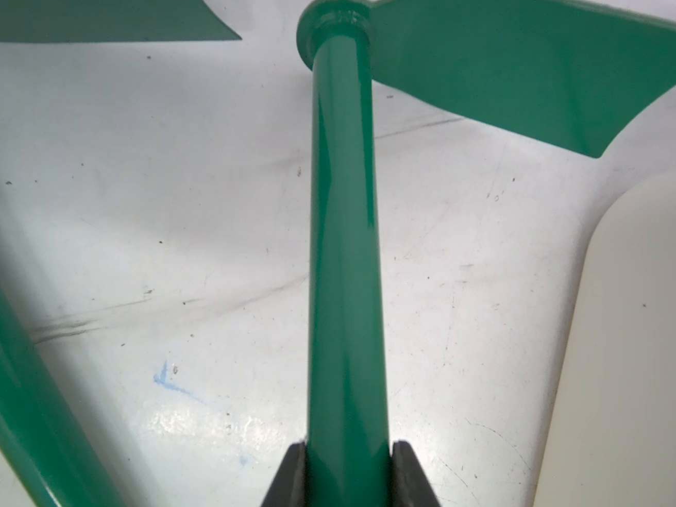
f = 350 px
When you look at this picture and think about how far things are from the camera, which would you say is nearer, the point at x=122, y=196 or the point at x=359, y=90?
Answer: point at x=359, y=90
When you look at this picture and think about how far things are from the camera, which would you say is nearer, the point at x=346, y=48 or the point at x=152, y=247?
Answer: point at x=346, y=48
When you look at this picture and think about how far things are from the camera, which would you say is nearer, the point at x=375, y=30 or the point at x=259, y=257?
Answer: point at x=375, y=30
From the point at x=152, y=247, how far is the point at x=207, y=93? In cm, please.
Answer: 6.3
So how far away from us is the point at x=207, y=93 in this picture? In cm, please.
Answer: 14.1
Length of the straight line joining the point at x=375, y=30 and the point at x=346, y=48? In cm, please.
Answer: 1.9
